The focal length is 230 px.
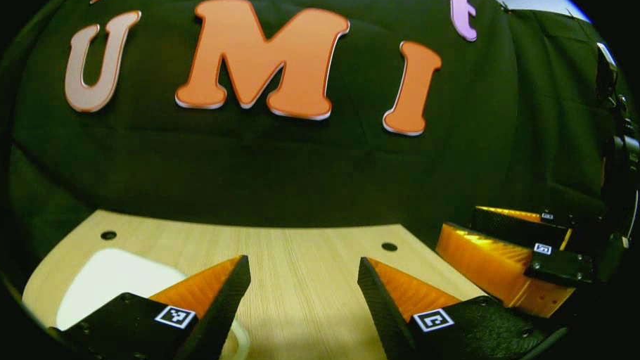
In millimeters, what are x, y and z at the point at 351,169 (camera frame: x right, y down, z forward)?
(83, -32, 589)

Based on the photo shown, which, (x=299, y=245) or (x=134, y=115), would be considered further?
(x=299, y=245)

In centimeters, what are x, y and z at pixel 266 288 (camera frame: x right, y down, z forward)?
(-13.2, 31.4, 49.9)

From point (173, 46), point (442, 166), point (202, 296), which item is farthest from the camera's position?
point (442, 166)

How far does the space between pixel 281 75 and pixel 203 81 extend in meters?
0.17

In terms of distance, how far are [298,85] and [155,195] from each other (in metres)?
0.49

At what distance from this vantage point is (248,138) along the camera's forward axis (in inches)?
19.07

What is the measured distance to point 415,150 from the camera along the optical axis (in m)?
0.61

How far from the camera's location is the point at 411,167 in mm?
635

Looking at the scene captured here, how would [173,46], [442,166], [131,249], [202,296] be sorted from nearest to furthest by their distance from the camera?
[202,296] < [173,46] < [131,249] < [442,166]

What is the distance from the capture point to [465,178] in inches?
28.42

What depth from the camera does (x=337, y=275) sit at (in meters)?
0.58

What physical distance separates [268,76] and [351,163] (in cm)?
31.8

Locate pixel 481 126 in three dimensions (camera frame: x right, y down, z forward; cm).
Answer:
(57.5, -20.7, 62.6)

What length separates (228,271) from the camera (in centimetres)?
12.2

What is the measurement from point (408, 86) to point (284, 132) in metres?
0.35

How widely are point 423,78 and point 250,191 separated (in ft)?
1.87

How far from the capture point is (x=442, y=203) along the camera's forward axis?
2.458 ft

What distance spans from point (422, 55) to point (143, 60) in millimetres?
696

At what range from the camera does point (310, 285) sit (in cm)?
53.3

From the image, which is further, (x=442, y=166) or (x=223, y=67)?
(x=442, y=166)

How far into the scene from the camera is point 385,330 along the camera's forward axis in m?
0.08

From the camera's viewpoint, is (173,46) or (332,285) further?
(332,285)
